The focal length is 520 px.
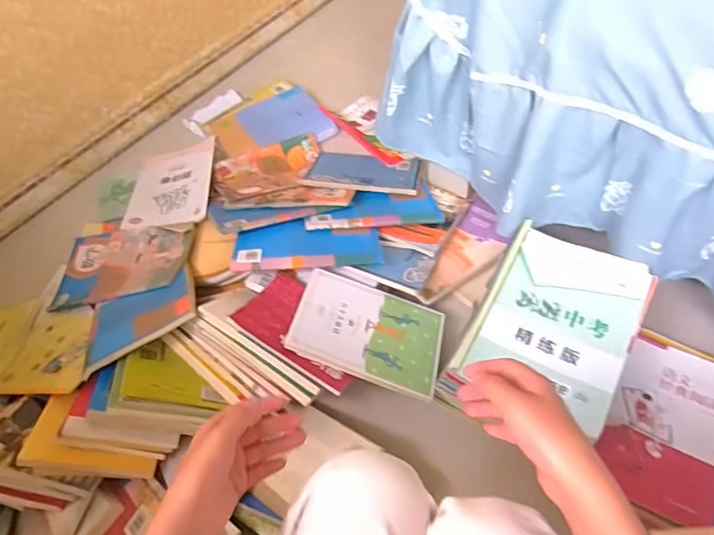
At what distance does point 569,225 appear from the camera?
89.4cm

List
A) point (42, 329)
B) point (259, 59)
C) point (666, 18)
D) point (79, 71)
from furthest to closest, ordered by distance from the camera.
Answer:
point (259, 59) > point (79, 71) > point (42, 329) > point (666, 18)

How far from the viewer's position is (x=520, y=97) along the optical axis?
0.78 metres

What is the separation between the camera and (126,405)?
699mm

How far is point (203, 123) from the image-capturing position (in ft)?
4.29

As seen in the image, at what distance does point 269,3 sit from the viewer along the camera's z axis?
146.6 cm

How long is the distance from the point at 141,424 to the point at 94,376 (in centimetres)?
11.9

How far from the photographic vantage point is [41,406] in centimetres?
77.9

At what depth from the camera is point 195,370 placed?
31.62 inches

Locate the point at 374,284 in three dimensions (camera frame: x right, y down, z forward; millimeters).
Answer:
(30, 30, 903)

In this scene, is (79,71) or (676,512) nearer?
(676,512)

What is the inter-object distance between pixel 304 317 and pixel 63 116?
2.565 ft

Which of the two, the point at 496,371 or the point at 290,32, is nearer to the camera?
the point at 496,371

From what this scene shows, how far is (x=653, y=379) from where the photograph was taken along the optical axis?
810mm

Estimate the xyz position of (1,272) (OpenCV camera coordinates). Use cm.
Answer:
(-82.0, 1.1, 119.7)

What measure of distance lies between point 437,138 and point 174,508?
816 mm

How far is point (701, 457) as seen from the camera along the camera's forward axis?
73.2cm

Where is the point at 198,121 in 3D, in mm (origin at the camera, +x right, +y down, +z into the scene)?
(-402, -372, 1321)

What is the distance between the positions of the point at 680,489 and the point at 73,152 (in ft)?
4.38

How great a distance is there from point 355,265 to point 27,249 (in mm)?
841

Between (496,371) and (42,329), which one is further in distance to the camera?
(42,329)

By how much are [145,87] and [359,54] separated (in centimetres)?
61.8

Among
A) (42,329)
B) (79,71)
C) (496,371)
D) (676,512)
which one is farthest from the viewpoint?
(79,71)
